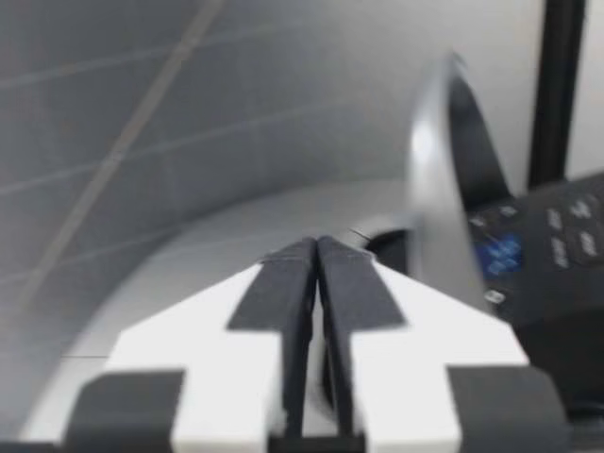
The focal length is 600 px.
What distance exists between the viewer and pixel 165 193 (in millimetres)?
331

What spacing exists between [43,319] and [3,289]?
0.03 meters

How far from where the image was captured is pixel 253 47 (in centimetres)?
31.0

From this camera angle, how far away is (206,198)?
0.34 meters

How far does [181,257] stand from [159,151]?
60 mm

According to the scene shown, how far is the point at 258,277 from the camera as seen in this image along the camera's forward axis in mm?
90

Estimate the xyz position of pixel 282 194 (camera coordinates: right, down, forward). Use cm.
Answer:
(-2.3, -1.7, 35.6)

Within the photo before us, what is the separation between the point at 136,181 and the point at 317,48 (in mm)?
120

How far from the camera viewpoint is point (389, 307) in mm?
77

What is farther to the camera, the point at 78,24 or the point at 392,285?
the point at 78,24

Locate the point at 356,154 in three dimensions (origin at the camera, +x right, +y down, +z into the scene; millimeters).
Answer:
(21, -41, 361)

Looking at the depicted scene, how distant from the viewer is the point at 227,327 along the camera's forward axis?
0.07 metres

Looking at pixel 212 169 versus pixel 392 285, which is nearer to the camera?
pixel 392 285

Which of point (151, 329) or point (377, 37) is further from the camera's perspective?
point (377, 37)

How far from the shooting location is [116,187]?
1.054 feet

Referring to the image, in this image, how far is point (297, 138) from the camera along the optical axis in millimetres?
343

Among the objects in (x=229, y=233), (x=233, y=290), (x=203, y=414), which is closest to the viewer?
(x=203, y=414)

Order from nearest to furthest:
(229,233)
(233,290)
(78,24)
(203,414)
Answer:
(203,414)
(233,290)
(78,24)
(229,233)

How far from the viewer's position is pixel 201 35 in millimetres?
299

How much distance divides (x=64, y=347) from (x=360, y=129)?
0.711ft

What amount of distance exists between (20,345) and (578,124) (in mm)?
381

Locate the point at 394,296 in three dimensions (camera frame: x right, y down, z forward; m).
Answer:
(0.010, 0.010, 0.081)

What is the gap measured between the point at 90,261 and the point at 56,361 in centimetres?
7.0
